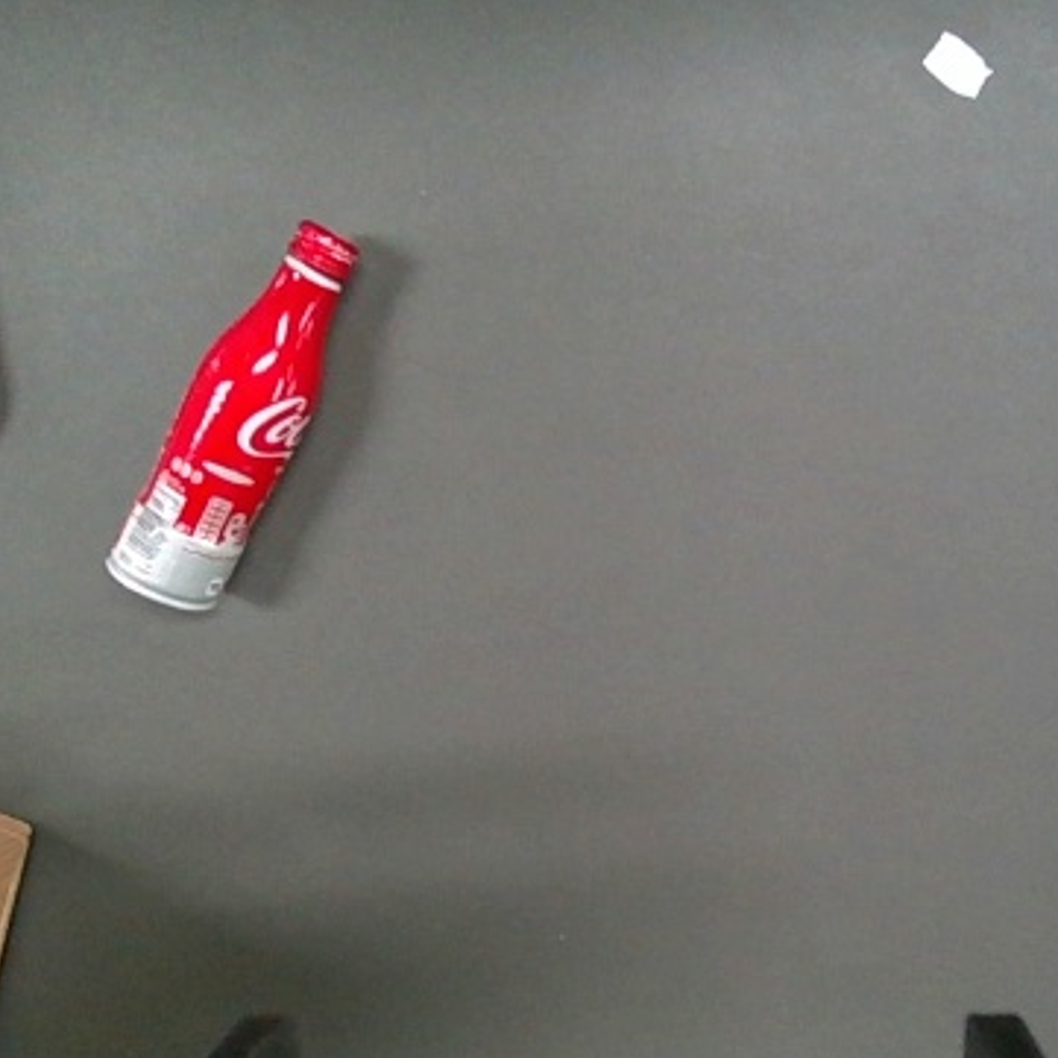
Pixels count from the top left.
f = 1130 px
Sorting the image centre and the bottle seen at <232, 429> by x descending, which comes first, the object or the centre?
the centre

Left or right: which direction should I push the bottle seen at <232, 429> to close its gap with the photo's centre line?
right

